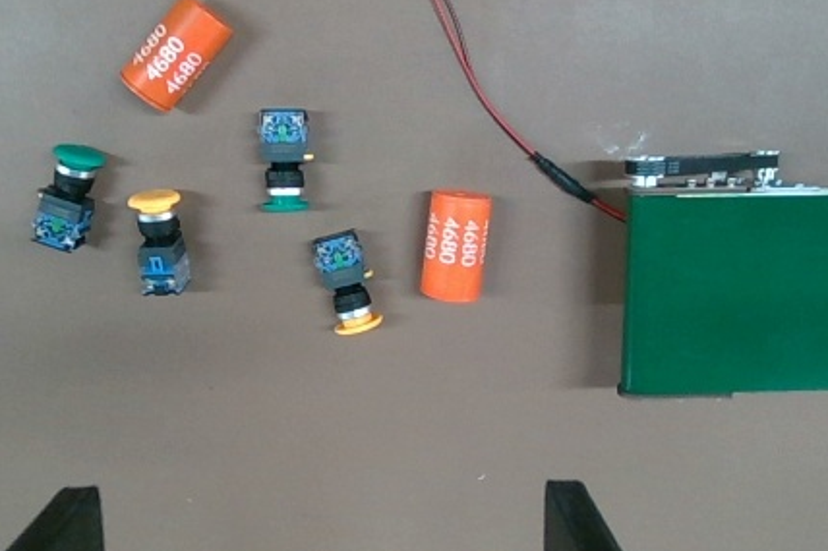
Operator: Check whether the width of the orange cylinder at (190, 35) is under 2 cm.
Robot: Nope.
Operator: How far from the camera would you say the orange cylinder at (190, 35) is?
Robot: Depth: 53.7 cm.
